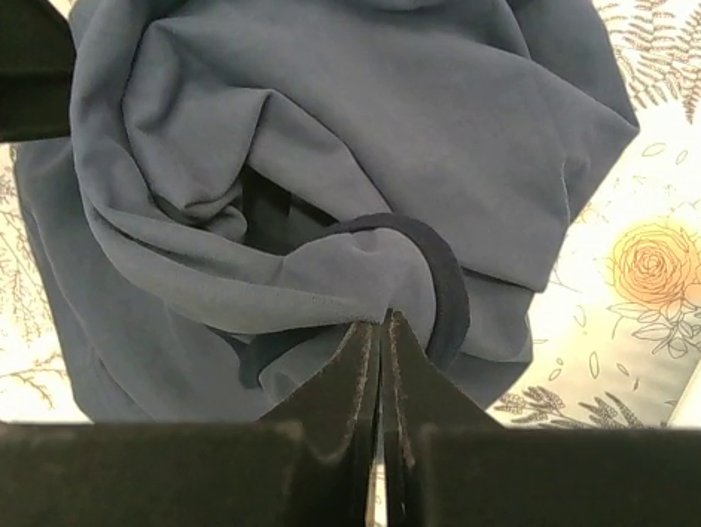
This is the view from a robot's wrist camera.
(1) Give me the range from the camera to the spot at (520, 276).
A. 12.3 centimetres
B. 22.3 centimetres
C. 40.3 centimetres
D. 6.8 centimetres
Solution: B.
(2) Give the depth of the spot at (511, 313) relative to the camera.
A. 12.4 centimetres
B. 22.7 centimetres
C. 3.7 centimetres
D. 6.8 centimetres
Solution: B.
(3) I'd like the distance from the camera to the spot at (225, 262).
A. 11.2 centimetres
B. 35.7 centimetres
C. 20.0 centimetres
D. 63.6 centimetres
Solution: C.
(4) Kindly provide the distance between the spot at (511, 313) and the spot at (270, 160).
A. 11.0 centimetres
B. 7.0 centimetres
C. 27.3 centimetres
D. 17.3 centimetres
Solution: A.
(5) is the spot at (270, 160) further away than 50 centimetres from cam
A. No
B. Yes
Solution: A.
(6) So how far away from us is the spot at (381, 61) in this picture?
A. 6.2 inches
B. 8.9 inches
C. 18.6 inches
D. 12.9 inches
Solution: B.
